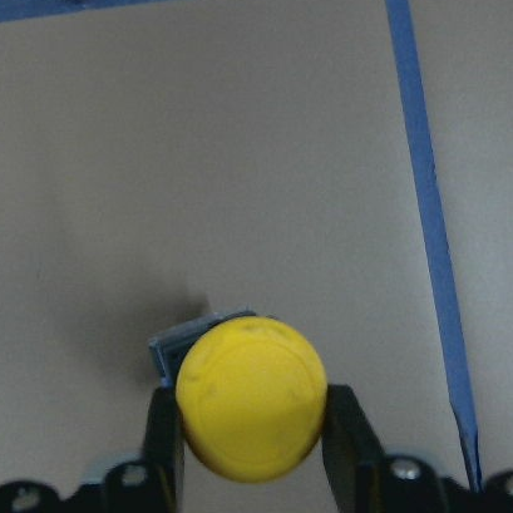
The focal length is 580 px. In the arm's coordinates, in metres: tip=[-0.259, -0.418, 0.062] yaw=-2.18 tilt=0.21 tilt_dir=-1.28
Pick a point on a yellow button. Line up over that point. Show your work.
Yellow button: pixel (251, 388)
Going straight down, the gripper lands at: (251, 421)
Gap right in the picture ~ -0.002 m
Gap up in the picture ~ 0.013 m
Picture right, in the arm's axes = (cos(yaw), sin(yaw)) = (cos(-2.18), sin(-2.18)) = (-0.572, -0.820)
Picture up, in the arm's axes = (-sin(yaw), cos(yaw)) = (0.820, -0.572)
Move = gap right * picture right + gap up * picture up = -0.002 * (-0.572, -0.820) + 0.013 * (0.820, -0.572) = (0.012, -0.006) m
Goal = tip + move = (-0.259, -0.418) + (0.012, -0.006) = (-0.247, -0.424) m
Length of the move = sqrt(0.012**2 + (-0.006)**2) = 0.013 m
Lined up before moving (within 0.02 m)? 0.013 < 0.02, so yes
